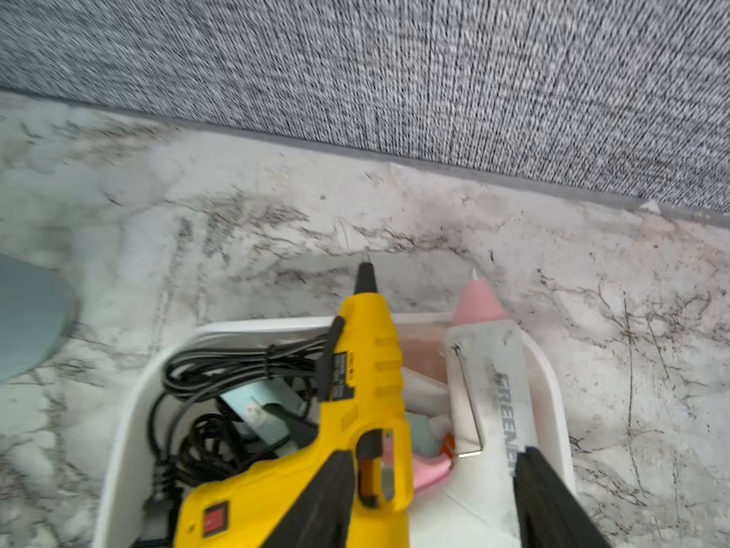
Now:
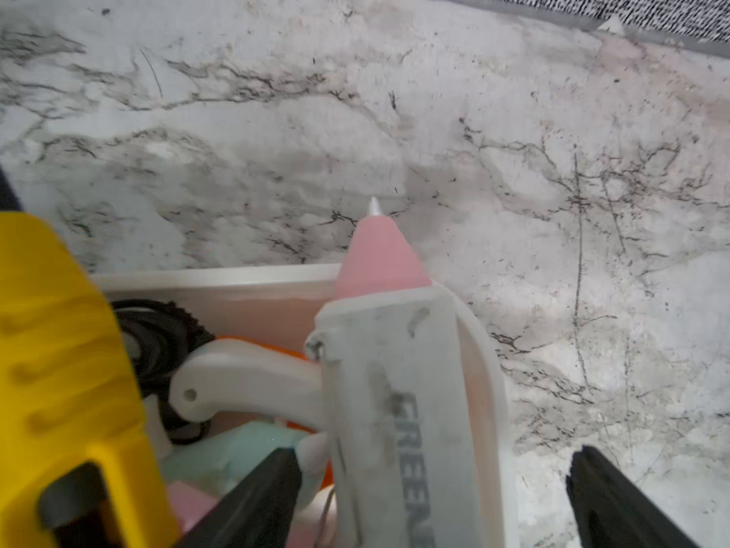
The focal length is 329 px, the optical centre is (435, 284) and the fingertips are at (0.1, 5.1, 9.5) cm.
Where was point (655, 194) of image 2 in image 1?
[692, 334]
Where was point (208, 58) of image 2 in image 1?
[377, 225]
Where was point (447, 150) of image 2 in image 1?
[528, 291]
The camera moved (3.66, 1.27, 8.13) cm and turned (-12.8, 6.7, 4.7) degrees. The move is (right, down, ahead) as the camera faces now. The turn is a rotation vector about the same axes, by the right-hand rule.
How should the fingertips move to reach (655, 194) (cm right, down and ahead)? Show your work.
In image 1: (692, 334)
Lens distortion: small, but non-square pixels can throw off triangulation
Depth ~ 21.3 cm
Right of the camera ~ 14.3 cm
Down from the camera ~ -5.4 cm
From the fingertips = (right, down, depth) - fingertips = (14.3, -5.4, 21.3) - (0.1, 5.1, 9.5) = (14.2, -10.5, 11.8) cm
Between the fingers? no
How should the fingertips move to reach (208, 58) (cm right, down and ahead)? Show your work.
In image 1: (377, 225)
Lens distortion: small
Corrected for the turn = (377, 225) rotated by (12.8, -6.7, -4.7) degrees = (322, 149)
Shift in x = 322 - 208 = 114 px
Pixels from centre = 322 - 435 = -113 px
Depth = (focal length * move right - pixels from centre * move ahead) / shift = (329 * 3.66 - (-113) * 8.13) / 114 = (1204.14 - (-918.69)) / 114 = 2122.83 / 114 = 18.6 cm
Right of the camera ~ -12.8 cm
Down from the camera ~ -11.9 cm
From the fingertips = (right, down, depth) - fingertips = (-12.8, -11.9, 18.6) - (0.1, 5.1, 9.5) = (-12.9, -17.0, 9.1) cm
Between the fingers? no
